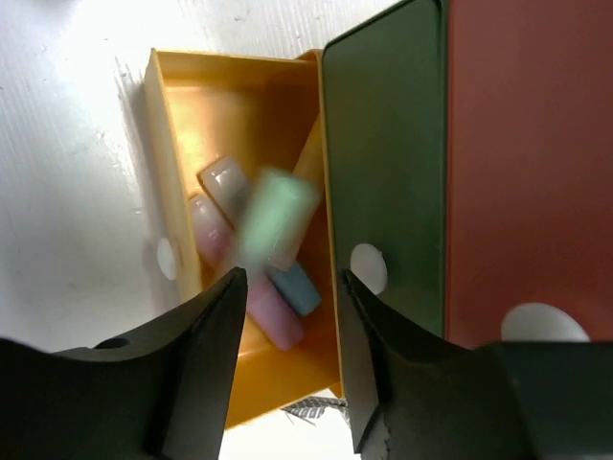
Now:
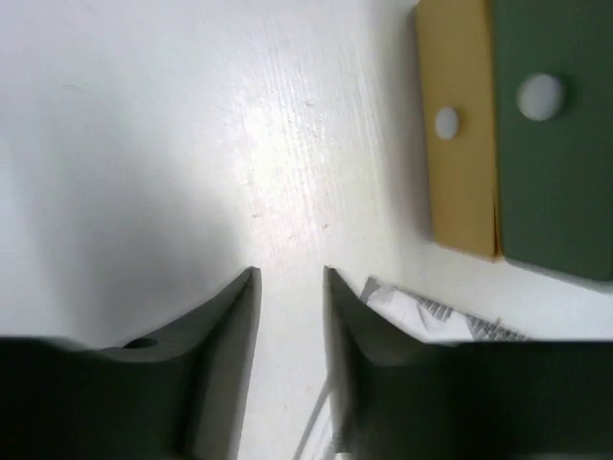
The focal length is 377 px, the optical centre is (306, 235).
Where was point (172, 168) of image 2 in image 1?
out of view
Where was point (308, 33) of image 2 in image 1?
[128, 134]
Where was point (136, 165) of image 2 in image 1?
out of view
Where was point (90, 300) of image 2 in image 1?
out of view
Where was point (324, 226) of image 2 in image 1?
hidden
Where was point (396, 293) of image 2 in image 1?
hidden
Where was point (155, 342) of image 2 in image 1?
on the gripper
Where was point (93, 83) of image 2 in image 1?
out of view
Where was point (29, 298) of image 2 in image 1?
out of view
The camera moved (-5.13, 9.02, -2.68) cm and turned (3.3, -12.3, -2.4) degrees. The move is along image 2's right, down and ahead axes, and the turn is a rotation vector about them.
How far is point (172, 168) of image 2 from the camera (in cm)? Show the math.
Match in image 1: out of view, so can't triangulate
Depth ≈ 24.2 cm
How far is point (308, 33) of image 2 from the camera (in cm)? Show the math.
Match in image 1: (128, 134)
Lens distortion: small
With the camera's turn undone = (128, 134) rotated by (-3.3, 12.3, 2.4) degrees = (224, 158)
Disparity in y = 158 - 33 = 125 px
Pixels from centre = 158 - 235 = -77 px
Depth = (focal length × move down - pixels from centre × move ahead) / disparity = (377 × 9.02 - (-77) × (-2.68)) / 125 = (3400.54 - 206.36) / 125 = 3194.18 / 125 = 25.6 cm
